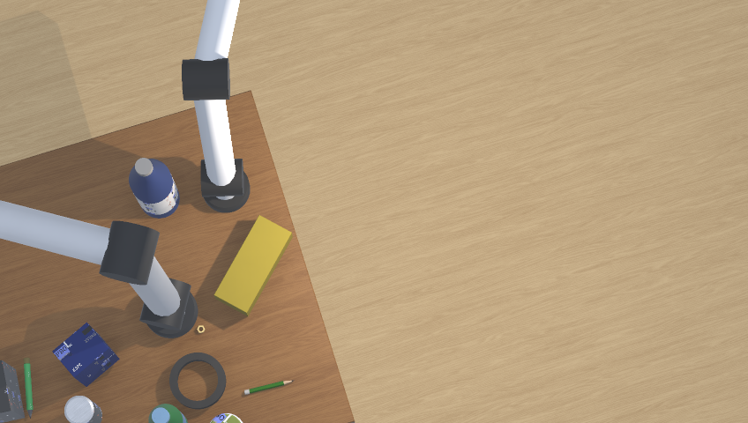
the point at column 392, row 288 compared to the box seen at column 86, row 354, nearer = The box seen at column 86, row 354.
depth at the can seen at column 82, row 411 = 12.1 ft.
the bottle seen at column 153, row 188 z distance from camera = 12.1 ft.
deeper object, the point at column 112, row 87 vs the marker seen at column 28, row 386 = The point at column 112, row 87.
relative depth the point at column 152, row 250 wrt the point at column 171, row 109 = -4.7 ft.
